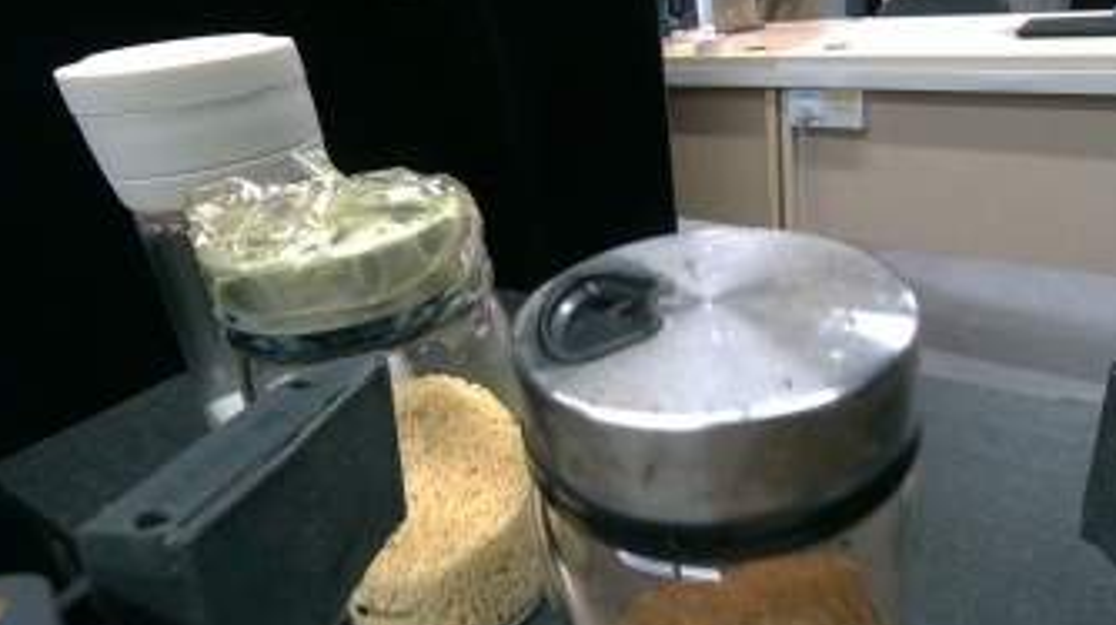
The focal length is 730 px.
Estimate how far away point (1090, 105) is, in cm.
128.7
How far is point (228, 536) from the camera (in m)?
0.062
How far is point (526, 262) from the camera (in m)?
1.575
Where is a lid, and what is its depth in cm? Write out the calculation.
Pixel: (716, 342)
Opposite edges: (526, 394), (913, 394)
Size in the image = 913 - 526 = 387 px
Real size ≈ 4.6 cm
Distance from the camera = focal length × real size / size in the image = 730 × 4.6 / 387 = 8.7 cm
